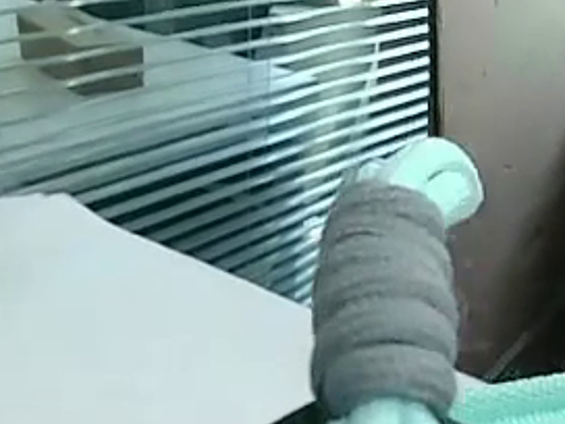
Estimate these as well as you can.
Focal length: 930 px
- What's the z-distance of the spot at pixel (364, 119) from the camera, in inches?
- The spot at pixel (364, 119) sits about 46.0 inches away.
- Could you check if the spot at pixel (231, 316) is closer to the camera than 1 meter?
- Yep
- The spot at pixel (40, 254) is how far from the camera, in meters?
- I'd estimate 0.732 meters.
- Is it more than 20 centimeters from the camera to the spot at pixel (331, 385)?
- Nope
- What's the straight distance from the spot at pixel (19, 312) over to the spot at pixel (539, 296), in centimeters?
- approx 89.7 centimeters
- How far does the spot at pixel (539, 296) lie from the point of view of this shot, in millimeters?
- It's 1355 millimeters away.
